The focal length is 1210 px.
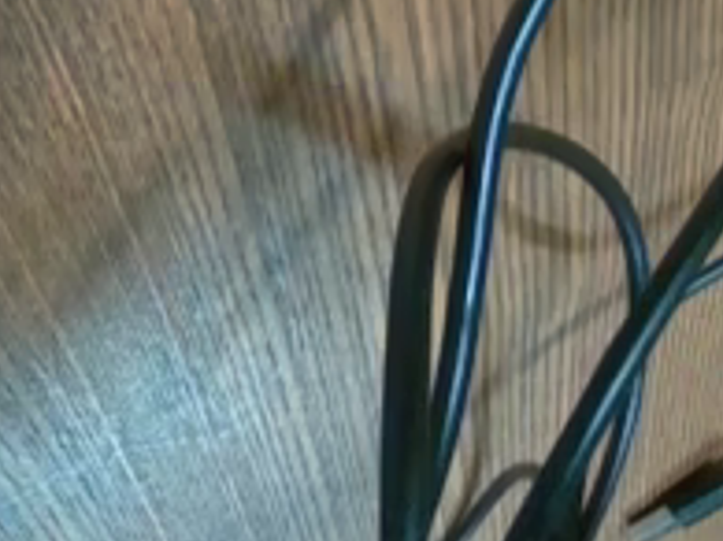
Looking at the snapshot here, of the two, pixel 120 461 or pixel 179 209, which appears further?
pixel 120 461

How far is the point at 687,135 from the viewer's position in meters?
0.208

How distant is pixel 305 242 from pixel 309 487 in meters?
0.063

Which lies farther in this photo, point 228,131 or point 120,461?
point 120,461

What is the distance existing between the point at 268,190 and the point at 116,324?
3.0 centimetres

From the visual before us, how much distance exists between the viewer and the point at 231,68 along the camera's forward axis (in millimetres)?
159

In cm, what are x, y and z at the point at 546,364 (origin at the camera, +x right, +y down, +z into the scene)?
(3.7, 1.9, 23.6)

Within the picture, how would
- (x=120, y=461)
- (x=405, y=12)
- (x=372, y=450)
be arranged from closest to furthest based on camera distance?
1. (x=405, y=12)
2. (x=120, y=461)
3. (x=372, y=450)

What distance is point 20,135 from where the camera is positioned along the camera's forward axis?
0.151 metres

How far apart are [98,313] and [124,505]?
0.047 m

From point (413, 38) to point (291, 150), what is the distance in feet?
0.076

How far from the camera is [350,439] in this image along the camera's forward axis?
22.3cm

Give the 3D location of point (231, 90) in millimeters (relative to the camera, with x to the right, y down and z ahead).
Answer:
(-17, -23, 161)

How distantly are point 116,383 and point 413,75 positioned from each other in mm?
66

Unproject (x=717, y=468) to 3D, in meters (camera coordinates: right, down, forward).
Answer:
(0.091, 0.051, 0.302)

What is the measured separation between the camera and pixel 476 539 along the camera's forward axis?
0.881 ft

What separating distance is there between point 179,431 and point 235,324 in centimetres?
2.4

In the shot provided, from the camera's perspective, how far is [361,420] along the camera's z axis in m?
0.221

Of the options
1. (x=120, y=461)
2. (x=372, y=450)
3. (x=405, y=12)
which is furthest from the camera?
(x=372, y=450)

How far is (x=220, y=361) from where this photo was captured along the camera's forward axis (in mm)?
195

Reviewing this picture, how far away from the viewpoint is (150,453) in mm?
203

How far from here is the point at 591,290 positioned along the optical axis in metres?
0.226
